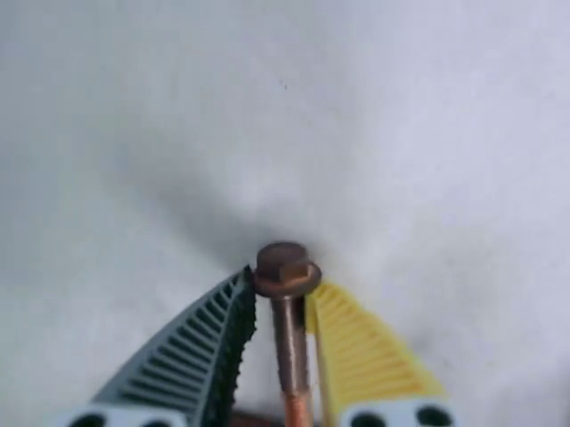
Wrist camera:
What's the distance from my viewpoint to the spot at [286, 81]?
approx. 10.6 cm

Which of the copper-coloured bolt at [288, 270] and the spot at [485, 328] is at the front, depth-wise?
the copper-coloured bolt at [288, 270]

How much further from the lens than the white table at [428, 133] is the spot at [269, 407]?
approx. 3.6 cm

